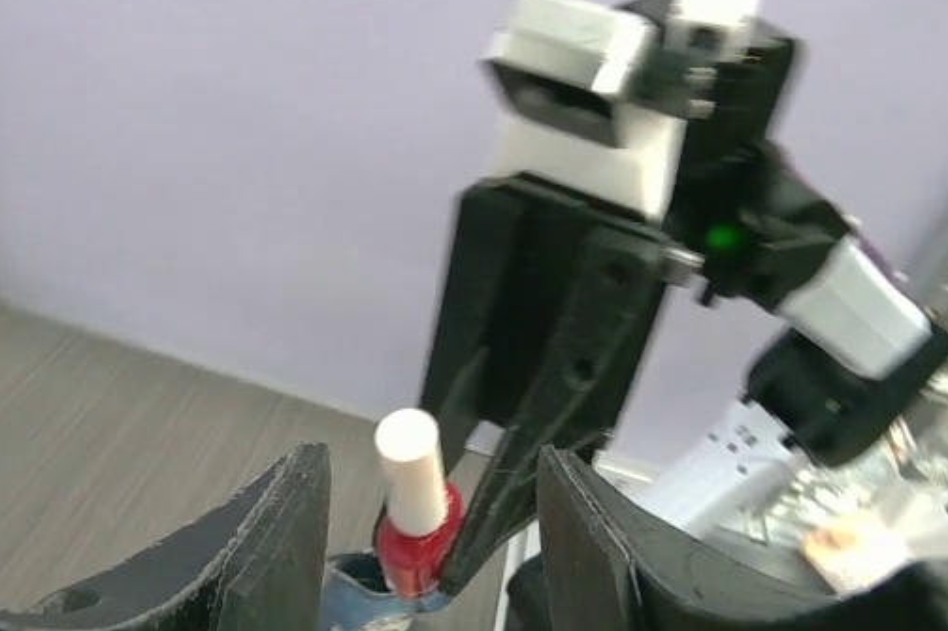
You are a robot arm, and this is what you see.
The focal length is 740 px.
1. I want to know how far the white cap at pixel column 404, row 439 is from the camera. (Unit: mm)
approx. 184 millimetres
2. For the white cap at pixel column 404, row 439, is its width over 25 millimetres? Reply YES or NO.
NO
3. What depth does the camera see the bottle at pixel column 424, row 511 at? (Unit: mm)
approx. 204 millimetres
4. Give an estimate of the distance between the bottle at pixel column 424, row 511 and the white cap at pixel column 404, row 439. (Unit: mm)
approx. 30 millimetres
